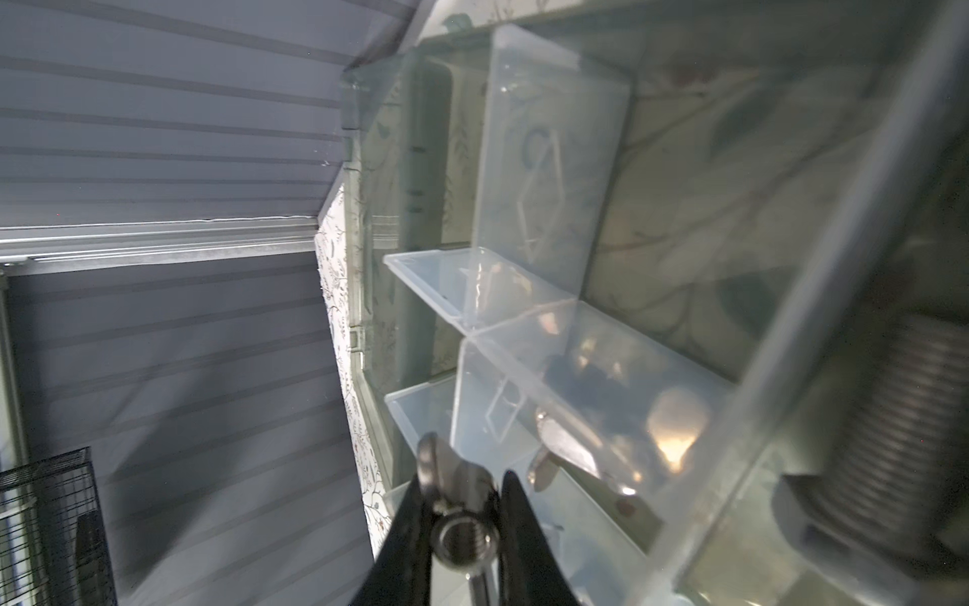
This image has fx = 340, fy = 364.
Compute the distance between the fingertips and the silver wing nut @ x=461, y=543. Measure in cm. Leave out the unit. 1.8
